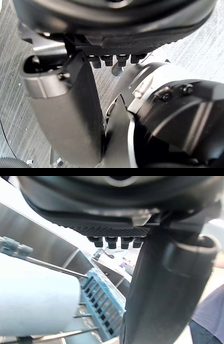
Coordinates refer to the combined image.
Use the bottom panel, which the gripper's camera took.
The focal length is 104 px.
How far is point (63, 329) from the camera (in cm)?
11.8
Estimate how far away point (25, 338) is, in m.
0.103
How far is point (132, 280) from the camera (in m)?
0.070
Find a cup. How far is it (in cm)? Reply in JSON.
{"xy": [35, 294], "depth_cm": 10.0}
